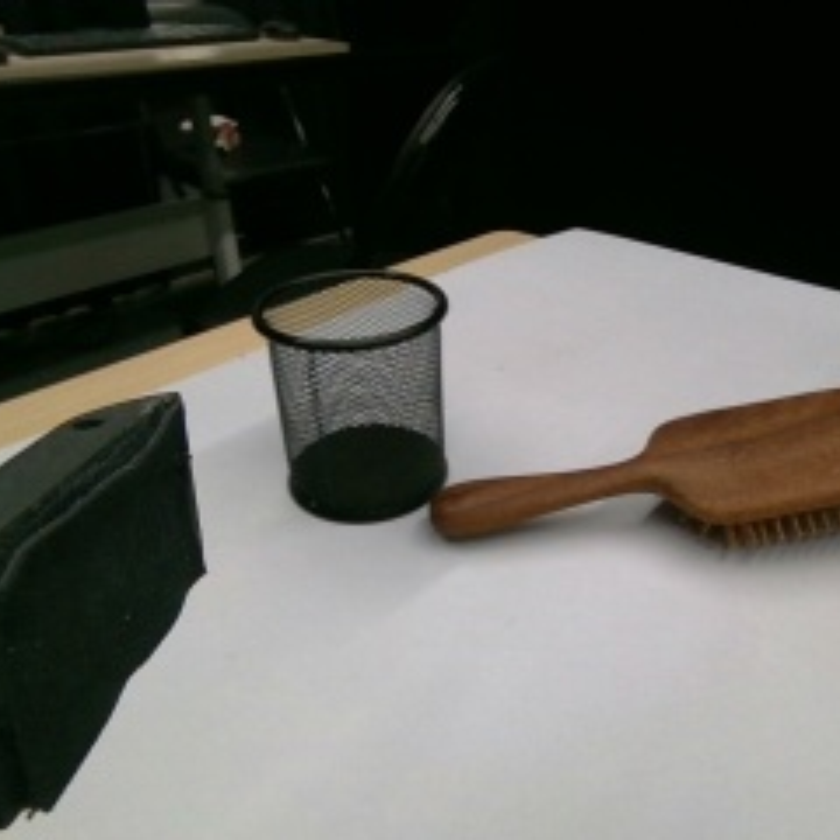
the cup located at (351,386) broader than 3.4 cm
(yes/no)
Yes
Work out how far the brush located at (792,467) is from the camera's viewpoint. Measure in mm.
I'd say 348 mm.
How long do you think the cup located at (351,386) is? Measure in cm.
I make the cup located at (351,386) about 12.7 cm.
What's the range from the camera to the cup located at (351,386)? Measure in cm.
The depth is 33.4 cm.
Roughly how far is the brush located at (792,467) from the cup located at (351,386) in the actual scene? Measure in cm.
It's about 20.3 cm.
